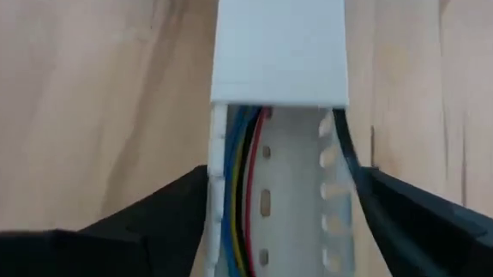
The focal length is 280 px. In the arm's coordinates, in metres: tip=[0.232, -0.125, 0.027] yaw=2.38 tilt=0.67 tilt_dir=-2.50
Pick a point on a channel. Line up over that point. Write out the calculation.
Channel: pixel (273, 206)
Spot straight below the gripper: (265, 187)
Gap right in the picture ≈ 0.004 m
Gap up in the picture ≈ -0.009 m
Picture right, in the arm's axes = (cos(yaw), sin(yaw)) = (cos(2.38), sin(2.38)) = (-0.724, 0.690)
Picture up, in the arm's axes = (-sin(yaw), cos(yaw)) = (-0.690, -0.724)
Move = gap right × picture right + gap up × picture up = 0.004 × (-0.724, 0.690) + (-0.009) × (-0.690, -0.724) = (0.003, 0.009) m
Goal = tip + move = (0.232, -0.125) + (0.003, 0.009) = (0.235, -0.116) m
Length of the move = √(0.003² + 0.009²) = 0.009 m
Lined up before the move (within 0.02 m)? 0.009 < 0.02, so yes
